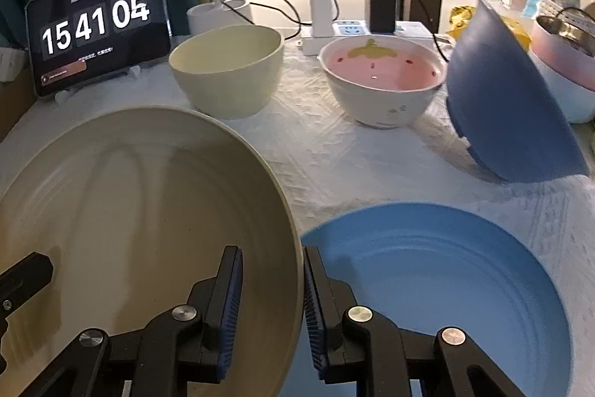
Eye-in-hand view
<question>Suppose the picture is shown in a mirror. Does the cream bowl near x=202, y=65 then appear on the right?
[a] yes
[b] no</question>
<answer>[a]</answer>
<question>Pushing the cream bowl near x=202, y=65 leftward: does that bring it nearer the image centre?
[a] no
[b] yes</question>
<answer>[a]</answer>
